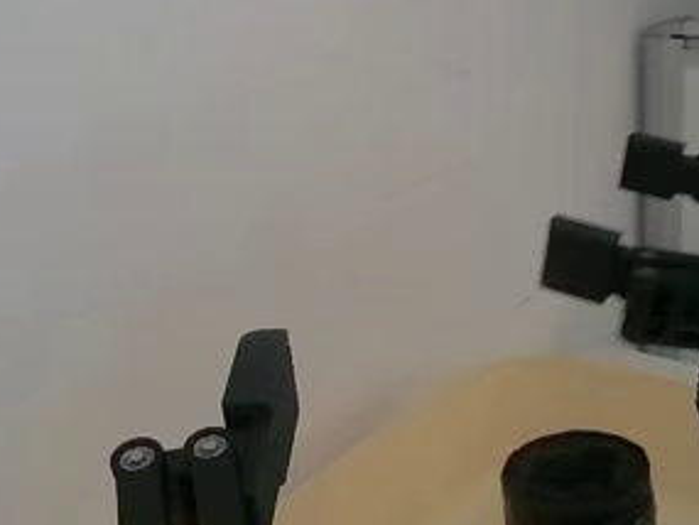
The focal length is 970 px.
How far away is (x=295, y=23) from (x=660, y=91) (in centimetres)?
41.2

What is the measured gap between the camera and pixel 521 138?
0.625m

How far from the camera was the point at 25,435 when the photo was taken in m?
0.382

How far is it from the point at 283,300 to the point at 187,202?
8.3cm

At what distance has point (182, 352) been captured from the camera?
1.439 ft

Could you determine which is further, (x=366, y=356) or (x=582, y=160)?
(x=582, y=160)

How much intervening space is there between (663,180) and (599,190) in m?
0.458

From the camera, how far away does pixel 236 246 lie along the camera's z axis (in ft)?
1.477

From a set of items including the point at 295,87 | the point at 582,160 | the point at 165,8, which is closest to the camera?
the point at 165,8

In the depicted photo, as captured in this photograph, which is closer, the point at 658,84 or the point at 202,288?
the point at 202,288

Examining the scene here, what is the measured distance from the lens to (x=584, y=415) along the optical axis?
0.581 meters

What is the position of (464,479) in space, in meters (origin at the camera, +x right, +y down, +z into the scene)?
(0.068, 0.128, 0.568)

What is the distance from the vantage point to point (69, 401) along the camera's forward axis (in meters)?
0.394

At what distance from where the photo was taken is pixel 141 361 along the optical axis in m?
0.420

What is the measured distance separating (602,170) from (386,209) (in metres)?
0.261

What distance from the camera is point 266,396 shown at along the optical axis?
0.165m

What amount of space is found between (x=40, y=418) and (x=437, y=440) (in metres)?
0.239

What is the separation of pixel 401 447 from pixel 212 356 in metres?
0.130

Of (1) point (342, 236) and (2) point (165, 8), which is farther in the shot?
(1) point (342, 236)

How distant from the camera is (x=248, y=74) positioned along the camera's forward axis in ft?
1.400

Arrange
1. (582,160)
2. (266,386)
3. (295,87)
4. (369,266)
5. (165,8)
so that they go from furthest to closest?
(582,160) → (369,266) → (295,87) → (165,8) → (266,386)

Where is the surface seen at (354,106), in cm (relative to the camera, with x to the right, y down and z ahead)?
(0.3, -7.8, 48.7)

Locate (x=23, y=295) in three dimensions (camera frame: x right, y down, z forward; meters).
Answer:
(-0.118, 0.012, 0.370)
